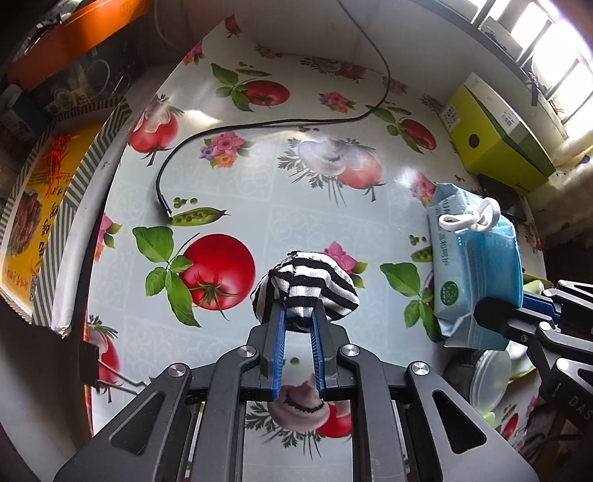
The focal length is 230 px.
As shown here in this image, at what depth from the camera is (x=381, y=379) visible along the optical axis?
6.2cm

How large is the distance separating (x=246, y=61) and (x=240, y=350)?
39.5cm

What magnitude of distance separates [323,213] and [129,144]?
0.724 feet

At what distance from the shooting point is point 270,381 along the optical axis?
0.069 metres

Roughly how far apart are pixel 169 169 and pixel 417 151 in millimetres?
326

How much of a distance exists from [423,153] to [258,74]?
0.915ft

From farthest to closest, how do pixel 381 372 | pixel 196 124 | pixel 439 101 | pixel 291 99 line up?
1. pixel 439 101
2. pixel 291 99
3. pixel 196 124
4. pixel 381 372

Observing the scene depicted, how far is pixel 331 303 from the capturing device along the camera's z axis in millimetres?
128

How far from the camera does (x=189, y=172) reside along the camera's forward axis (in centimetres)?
21.0

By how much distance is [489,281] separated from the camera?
14.6 centimetres

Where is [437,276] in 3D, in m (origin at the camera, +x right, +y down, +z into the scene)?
(0.149, 0.029, 0.202)

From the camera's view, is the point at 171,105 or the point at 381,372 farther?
the point at 171,105

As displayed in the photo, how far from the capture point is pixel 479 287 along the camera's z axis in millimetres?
153

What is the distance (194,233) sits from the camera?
0.194 metres

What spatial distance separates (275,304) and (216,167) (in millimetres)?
170

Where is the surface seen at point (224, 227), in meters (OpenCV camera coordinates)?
(-0.064, -0.019, 0.200)

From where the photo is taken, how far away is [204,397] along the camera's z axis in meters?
0.065

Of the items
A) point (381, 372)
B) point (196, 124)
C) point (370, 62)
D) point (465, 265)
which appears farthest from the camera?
point (370, 62)

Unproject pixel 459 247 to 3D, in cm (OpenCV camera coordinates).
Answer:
(16.0, -0.1, 18.0)

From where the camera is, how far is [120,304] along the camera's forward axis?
0.534 feet

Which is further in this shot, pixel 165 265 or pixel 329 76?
pixel 329 76

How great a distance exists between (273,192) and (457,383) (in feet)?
0.913

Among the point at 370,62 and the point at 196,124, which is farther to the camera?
the point at 370,62
